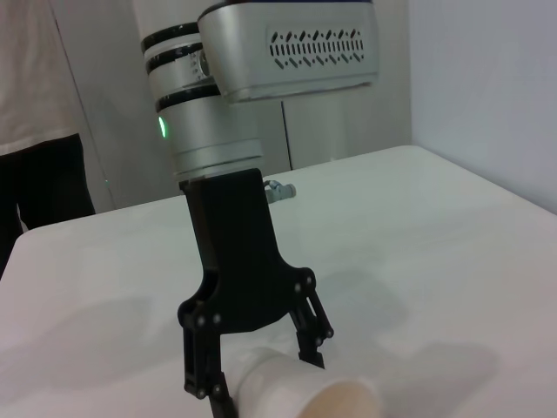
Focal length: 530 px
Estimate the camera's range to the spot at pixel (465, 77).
71.3 cm.

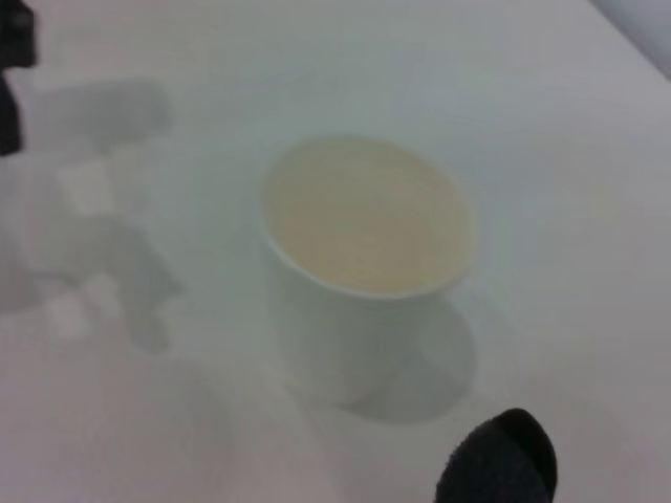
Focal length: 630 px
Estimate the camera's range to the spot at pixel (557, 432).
26.3 cm.

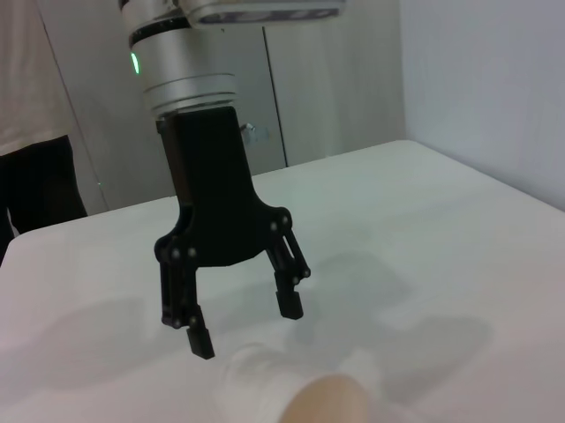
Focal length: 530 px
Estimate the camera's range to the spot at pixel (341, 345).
43.7 cm.

